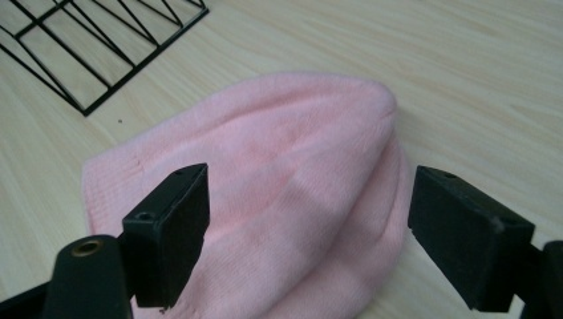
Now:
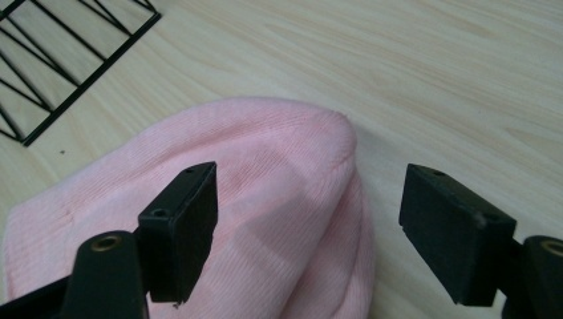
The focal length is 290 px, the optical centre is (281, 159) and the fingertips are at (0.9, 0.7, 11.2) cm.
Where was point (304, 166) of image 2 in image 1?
[352, 122]
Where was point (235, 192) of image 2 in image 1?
[290, 146]
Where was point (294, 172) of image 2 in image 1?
[343, 128]
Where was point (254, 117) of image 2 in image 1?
[308, 86]
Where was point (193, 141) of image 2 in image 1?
[253, 105]
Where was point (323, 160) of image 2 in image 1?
[369, 118]
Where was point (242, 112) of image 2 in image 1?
[298, 81]
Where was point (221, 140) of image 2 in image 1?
[276, 105]
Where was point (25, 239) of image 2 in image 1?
[101, 185]
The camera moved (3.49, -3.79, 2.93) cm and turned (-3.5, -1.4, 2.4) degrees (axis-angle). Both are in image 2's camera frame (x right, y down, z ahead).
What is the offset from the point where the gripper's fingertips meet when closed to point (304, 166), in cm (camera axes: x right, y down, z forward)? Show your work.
Match in image 1: (352, 122)
Lens distortion: small
Without the rotation = (352, 122) rotated by (3.5, 1.4, -2.4) degrees = (358, 100)
Shift in y = 100 − 166 = -66 px
Pixels from centre = 100 − 159 = -59 px
Depth = (focal length × move down − pixels from centre × move ahead) ÷ shift = (290 × (-3.79) − (-59) × 2.93) ÷ (-66) = (-1099.1 − (-172.87)) ÷ (-66) = -926.23 ÷ (-66) = 14.0 cm
Right of the camera = (x − centre x) × depth ÷ focal length = (304 − 281) × 14.0 ÷ 290 = 1.1 cm
Down from the camera = (y − centre y) × depth ÷ focal length = (166 − 159) × 14.0 ÷ 290 = 0.3 cm
Offset = (right, down, depth) − fingertips = (1.1, 0.3, 14.0) − (0.9, 0.7, 11.2) = (0.2, -0.4, 2.8) cm
If I closed now, would that point be between the fingertips? no
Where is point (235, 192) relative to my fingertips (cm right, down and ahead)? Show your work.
Match in image 1: (290, 146)
Lens distortion: small
Without the rotation = (290, 146) rotated by (3.5, 1.4, -2.4) degrees = (296, 128)
Shift in y = 128 − 192 = -64 px
Pixels from centre = 128 − 159 = -31 px
Depth = (focal length × move down − pixels from centre × move ahead) ÷ shift = (290 × (-3.79) − (-31) × 2.93) ÷ (-64) = (-1099.1 − (-90.83)) ÷ (-64) = -1008.27 ÷ (-64) = 15.8 cm
Right of the camera = (x − centre x) × depth ÷ focal length = (235 − 281) × 15.8 ÷ 290 = -2.5 cm
Down from the camera = (y − centre y) × depth ÷ focal length = (192 − 159) × 15.8 ÷ 290 = 1.8 cm
Offset = (right, down, depth) − fingertips = (-2.5, 1.8, 15.8) − (0.9, 0.7, 11.2) = (-3.4, 1.1, 4.6) cm
If I closed now, would that point be between the fingertips? no
